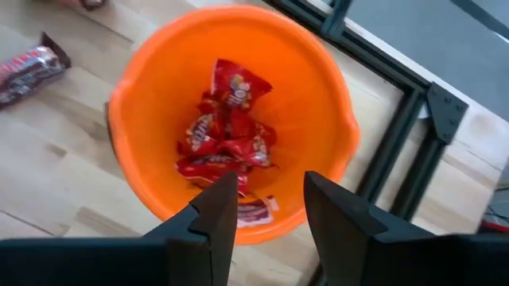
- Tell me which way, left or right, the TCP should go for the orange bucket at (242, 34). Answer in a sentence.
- The orange bucket at (242, 34) is positioned to the gripper's left.
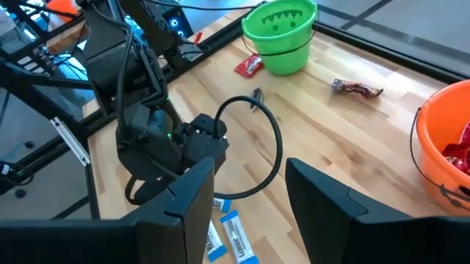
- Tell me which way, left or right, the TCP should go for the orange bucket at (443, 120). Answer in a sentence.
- The orange bucket at (443, 120) is positioned to the gripper's right.
